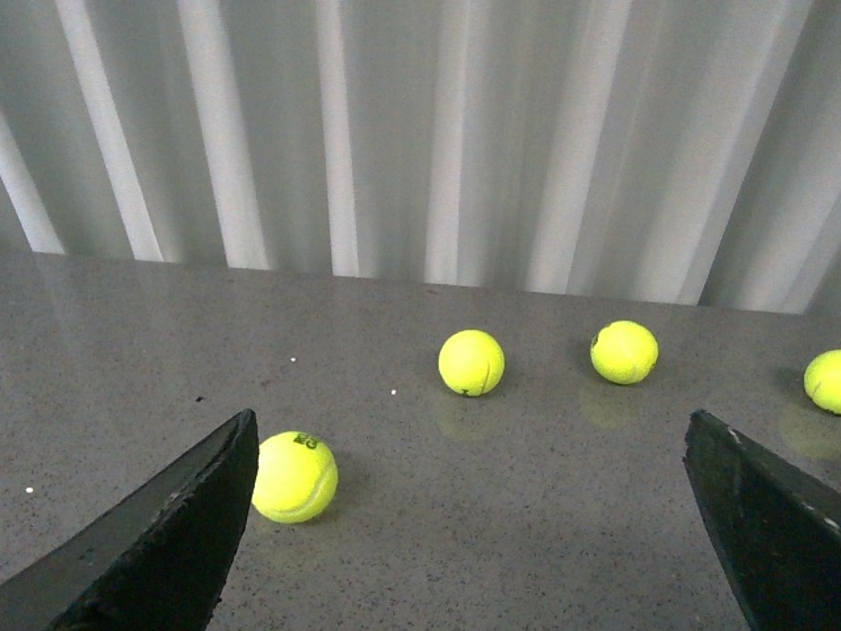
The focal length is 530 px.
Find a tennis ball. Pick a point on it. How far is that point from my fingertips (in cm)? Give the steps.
Where the fingertips would meet: at (466, 433), depth ≈ 10.2 cm
Tennis ball: at (296, 480), depth ≈ 37.6 cm
Ahead = object depth - fingertip depth = 37.6 - 10.2 = 27.4 cm
Right of the fingertips ≈ -9.8 cm
Down from the fingertips ≈ 9.1 cm
Total distance = √(ahead² + right² + down²) = √(27.4² + (-9.8)² + 9.1²) = 30.5 cm
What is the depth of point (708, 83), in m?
0.60
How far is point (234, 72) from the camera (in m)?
0.62
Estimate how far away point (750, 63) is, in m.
0.57
